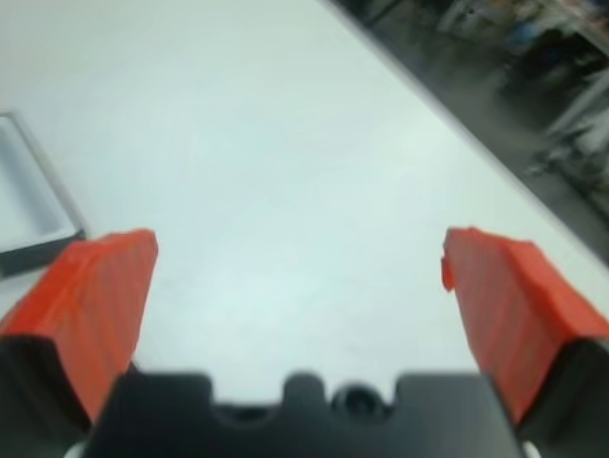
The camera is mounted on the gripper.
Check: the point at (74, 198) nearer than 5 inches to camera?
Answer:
no
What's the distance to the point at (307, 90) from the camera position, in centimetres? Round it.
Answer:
52 centimetres
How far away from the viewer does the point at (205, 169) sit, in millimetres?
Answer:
335 millimetres
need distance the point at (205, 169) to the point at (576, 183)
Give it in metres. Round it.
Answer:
3.26 metres
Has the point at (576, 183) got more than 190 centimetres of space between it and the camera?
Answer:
yes
